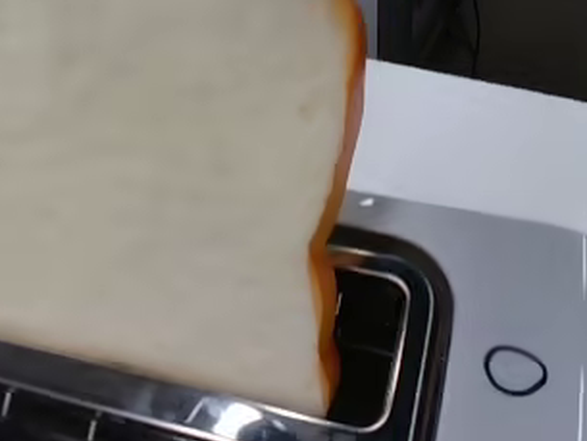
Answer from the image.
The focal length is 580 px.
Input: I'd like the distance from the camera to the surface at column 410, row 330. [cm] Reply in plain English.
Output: The surface at column 410, row 330 appears at a camera distance of 13.6 centimeters.
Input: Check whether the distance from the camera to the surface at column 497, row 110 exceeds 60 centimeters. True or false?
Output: False
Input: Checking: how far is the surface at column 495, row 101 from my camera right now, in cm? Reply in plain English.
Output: The distance from the camera to the surface at column 495, row 101 is 44.2 centimeters.
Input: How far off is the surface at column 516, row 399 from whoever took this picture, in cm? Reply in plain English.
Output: The camera is separated from the surface at column 516, row 399 by 12.4 centimeters.
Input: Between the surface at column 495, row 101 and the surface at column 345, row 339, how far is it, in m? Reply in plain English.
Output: The surface at column 345, row 339 and the surface at column 495, row 101 are 0.354 meters apart.
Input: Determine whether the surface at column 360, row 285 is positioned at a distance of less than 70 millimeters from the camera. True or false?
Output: False
